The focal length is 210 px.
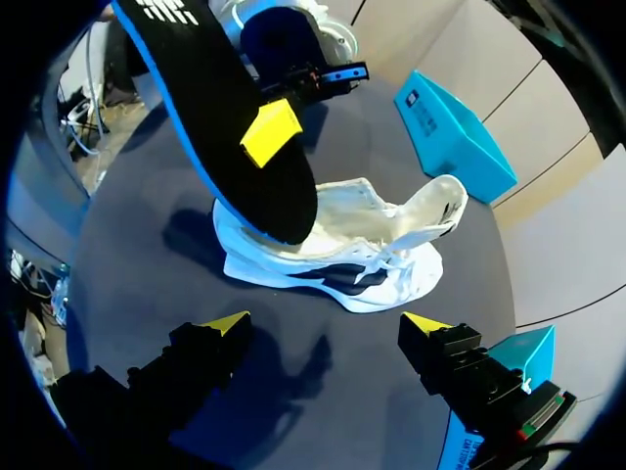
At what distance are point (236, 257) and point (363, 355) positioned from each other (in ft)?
0.621

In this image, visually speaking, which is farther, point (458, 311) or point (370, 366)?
point (458, 311)

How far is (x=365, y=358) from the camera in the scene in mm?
226

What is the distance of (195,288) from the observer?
195 millimetres

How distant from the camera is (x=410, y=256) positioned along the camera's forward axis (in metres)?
0.187

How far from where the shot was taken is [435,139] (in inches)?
14.91

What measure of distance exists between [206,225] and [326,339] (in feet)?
0.657

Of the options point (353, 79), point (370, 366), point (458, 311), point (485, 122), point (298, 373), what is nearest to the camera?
point (353, 79)

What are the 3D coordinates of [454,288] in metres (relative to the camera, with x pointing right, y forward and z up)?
(0.234, 0.319, -0.087)

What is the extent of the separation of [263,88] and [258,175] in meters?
0.104

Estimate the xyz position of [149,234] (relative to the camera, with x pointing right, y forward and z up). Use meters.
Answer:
(-0.229, 0.193, 0.008)

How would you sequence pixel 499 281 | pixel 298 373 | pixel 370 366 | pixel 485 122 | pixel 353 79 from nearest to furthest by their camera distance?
1. pixel 353 79
2. pixel 298 373
3. pixel 370 366
4. pixel 499 281
5. pixel 485 122

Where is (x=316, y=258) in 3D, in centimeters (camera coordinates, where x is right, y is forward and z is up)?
(-0.8, 15.3, -1.3)

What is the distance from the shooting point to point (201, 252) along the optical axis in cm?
21.2

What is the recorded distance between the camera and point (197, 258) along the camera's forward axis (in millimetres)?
208

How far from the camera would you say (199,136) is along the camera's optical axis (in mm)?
67

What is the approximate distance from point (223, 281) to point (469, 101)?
2.149 metres

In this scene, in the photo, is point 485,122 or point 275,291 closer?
point 275,291

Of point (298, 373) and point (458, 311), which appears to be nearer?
point (298, 373)

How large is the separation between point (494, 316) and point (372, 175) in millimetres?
425

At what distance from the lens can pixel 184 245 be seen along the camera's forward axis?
0.680ft

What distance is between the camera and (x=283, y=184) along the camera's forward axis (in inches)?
5.34

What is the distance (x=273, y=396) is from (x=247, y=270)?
0.480 feet
